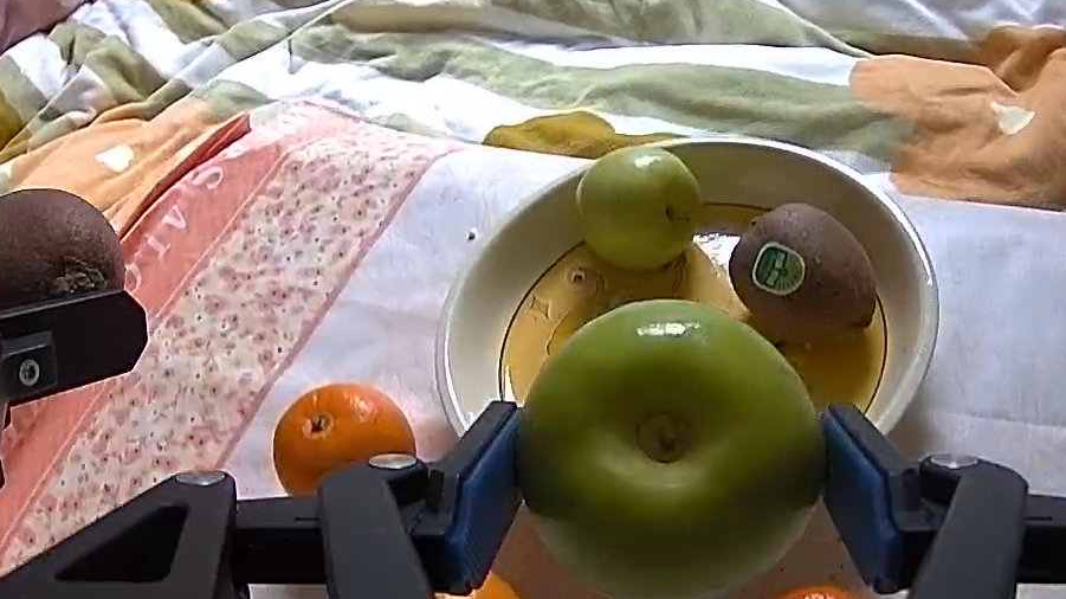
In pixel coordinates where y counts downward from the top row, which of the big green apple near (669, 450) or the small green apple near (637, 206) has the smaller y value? the small green apple
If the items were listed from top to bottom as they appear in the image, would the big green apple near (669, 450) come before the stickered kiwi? no
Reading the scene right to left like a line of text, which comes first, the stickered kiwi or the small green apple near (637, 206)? the stickered kiwi
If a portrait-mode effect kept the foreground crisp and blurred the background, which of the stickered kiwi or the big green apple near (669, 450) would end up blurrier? the stickered kiwi
